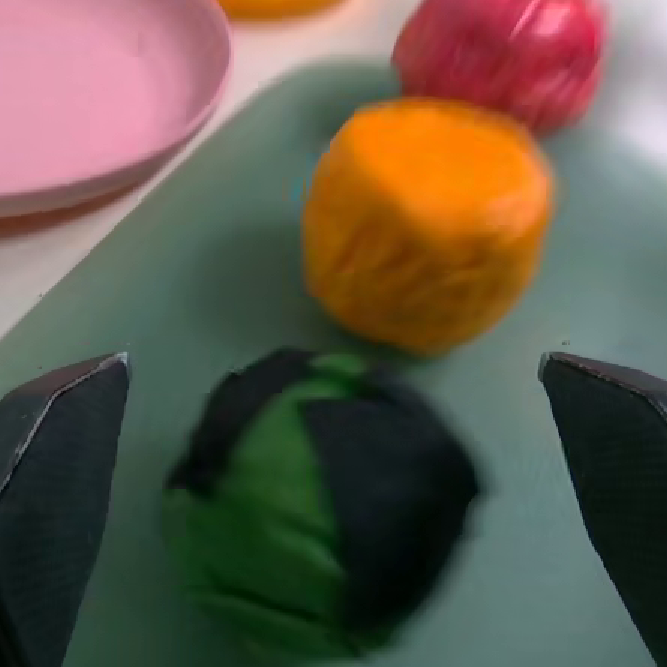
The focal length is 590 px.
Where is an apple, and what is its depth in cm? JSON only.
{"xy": [507, 36], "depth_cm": 20.4}
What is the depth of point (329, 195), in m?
0.157
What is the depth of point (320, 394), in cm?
10.9
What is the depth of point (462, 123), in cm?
16.2
